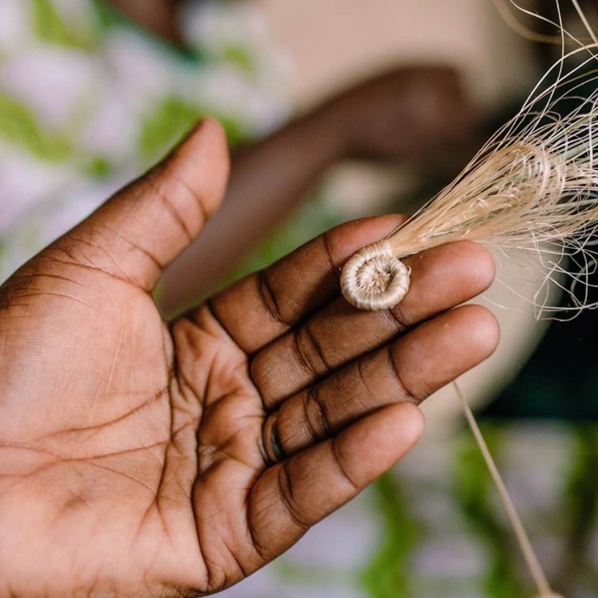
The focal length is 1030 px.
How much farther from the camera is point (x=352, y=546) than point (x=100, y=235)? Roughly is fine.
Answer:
11 centimeters farther.
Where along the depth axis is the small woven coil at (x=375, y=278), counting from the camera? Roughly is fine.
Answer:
It's roughly 30 centimeters from the lens.
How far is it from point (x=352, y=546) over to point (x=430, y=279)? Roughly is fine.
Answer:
approx 18 centimeters
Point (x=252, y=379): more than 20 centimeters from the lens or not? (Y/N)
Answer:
Y
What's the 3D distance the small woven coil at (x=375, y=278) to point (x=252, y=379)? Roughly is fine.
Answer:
It comes to 6 centimeters.
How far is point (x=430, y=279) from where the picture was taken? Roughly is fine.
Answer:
I'd say 30 centimeters.
